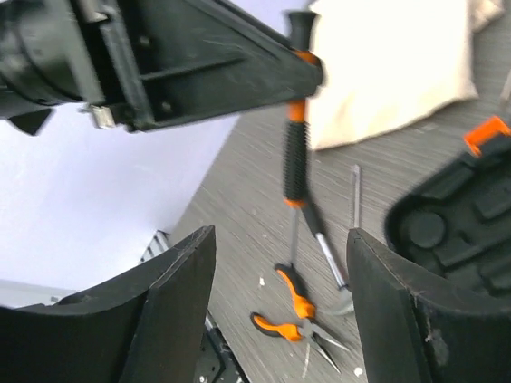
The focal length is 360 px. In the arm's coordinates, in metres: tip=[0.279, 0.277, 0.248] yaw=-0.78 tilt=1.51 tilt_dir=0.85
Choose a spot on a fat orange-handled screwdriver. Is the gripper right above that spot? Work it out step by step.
Fat orange-handled screwdriver: pixel (301, 20)
Spot straight below the gripper: (474, 335)
Offset right in the picture ~ 0.039 m (measured in the arm's xy plane; from this camera angle, the point appears left of the landing spot)
Offset up in the picture ~ 0.081 m
Picture right, in the arm's axes = (cos(yaw), sin(yaw)) = (cos(-0.78), sin(-0.78)) = (0.711, -0.703)
Picture up, in the arm's axes = (-sin(yaw), cos(yaw)) = (0.703, 0.711)
Move = offset right * picture right + offset up * picture up = 0.039 * (0.711, -0.703) + 0.081 * (0.703, 0.711) = (0.085, 0.030) m
Target = tip + move = (0.279, 0.277) + (0.085, 0.030) = (0.364, 0.307) m
Distance to move = sqrt(0.085**2 + 0.030**2) = 0.090 m
Lined up (within 0.02 m)? 0.090 >= 0.02, so no
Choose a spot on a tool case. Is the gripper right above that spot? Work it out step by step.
Tool case: pixel (492, 224)
Spot straight below the gripper: (474, 335)
Offset right in the picture ~ 0.044 m
Offset up in the picture ~ 0.082 m
Picture right, in the arm's axes = (cos(yaw), sin(yaw)) = (cos(-0.78), sin(-0.78)) = (0.711, -0.703)
Picture up, in the arm's axes = (-sin(yaw), cos(yaw)) = (0.703, 0.711)
Move = offset right * picture right + offset up * picture up = 0.044 * (0.711, -0.703) + 0.082 * (0.703, 0.711) = (0.089, 0.027) m
Target = tip + move = (0.279, 0.277) + (0.089, 0.027) = (0.368, 0.304) m
Distance to move = sqrt(0.089**2 + 0.027**2) = 0.093 m
Lined up (within 0.02 m)? 0.093 >= 0.02, so no
